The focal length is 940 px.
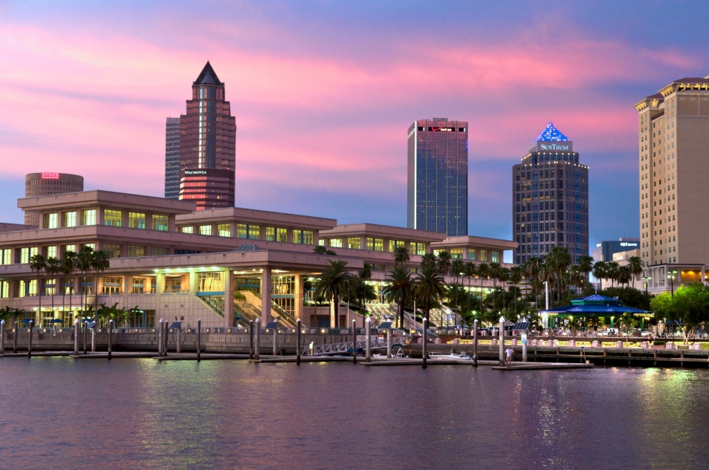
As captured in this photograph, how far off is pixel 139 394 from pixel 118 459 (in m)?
27.5

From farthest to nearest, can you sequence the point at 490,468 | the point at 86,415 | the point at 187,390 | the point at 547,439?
the point at 187,390 > the point at 86,415 > the point at 547,439 > the point at 490,468

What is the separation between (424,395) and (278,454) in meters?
26.7

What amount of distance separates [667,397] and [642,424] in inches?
592

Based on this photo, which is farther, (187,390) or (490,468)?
(187,390)

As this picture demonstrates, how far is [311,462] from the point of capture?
136 feet

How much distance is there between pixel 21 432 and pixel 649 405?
3923 centimetres

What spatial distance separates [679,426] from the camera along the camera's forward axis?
52.0 meters

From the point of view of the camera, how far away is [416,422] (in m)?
54.2

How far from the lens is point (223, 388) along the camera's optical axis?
241 feet

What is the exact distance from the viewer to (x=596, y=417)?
5612cm

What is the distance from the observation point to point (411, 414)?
57.5 metres

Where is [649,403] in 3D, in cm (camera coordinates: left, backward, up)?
(-1977, -6297, -1134)

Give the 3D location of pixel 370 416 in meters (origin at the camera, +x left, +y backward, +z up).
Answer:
(-0.99, -56.84, -10.99)

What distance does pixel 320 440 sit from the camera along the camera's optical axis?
47.5 metres

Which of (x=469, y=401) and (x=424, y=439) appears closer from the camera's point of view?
(x=424, y=439)

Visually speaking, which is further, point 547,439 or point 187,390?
point 187,390

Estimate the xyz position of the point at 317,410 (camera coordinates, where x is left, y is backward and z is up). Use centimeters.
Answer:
(237, -5994, -1119)

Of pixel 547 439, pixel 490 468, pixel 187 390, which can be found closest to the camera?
pixel 490 468

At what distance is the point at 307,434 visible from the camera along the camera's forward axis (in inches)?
1951

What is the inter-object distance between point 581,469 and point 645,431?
12154 mm

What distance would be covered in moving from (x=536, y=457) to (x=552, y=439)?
548 centimetres

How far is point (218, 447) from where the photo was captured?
45.2 m
